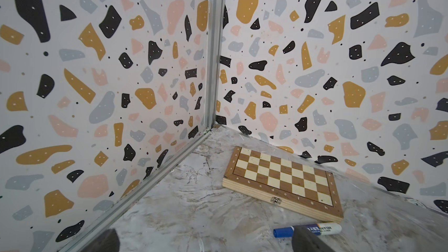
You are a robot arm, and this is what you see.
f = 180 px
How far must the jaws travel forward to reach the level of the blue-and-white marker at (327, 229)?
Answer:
15.4 centimetres
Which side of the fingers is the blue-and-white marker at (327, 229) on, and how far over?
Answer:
22.2 centimetres to the right
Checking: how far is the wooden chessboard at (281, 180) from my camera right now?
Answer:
39.1 centimetres
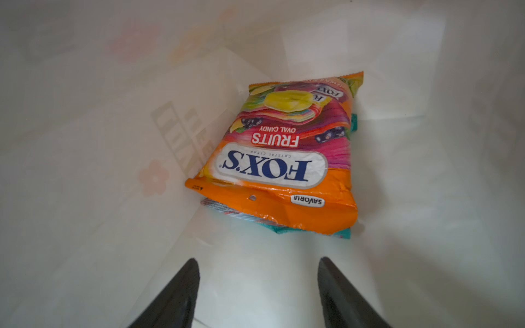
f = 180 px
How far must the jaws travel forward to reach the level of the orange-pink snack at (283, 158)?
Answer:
8.8 centimetres
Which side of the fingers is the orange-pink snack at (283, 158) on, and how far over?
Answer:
2.2 centimetres to the right
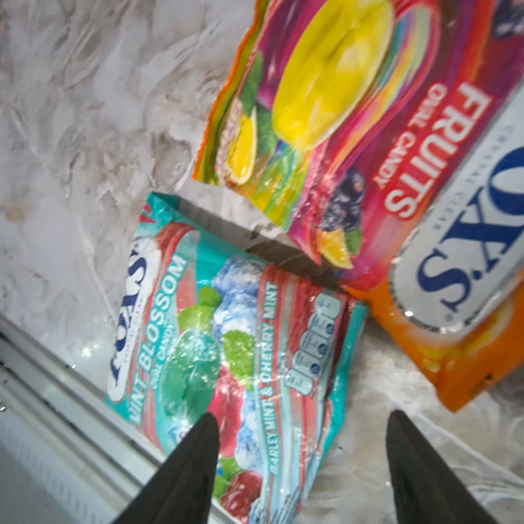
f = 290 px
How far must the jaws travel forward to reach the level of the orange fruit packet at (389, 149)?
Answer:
4.6 centimetres
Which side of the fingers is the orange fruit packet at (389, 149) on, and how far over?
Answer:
2.9 centimetres to the right
